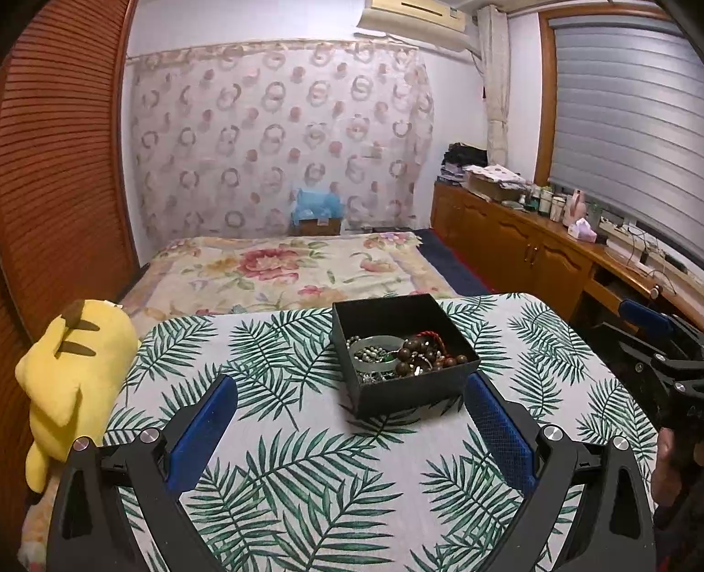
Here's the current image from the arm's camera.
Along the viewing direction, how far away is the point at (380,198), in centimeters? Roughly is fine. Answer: 215 cm
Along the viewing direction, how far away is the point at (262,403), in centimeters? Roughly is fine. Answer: 26 cm
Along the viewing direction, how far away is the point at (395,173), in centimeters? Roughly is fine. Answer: 207 cm
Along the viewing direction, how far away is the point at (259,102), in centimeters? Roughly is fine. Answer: 160 cm
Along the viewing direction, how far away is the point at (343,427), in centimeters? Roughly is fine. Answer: 25 cm
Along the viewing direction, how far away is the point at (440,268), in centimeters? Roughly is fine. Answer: 122 cm
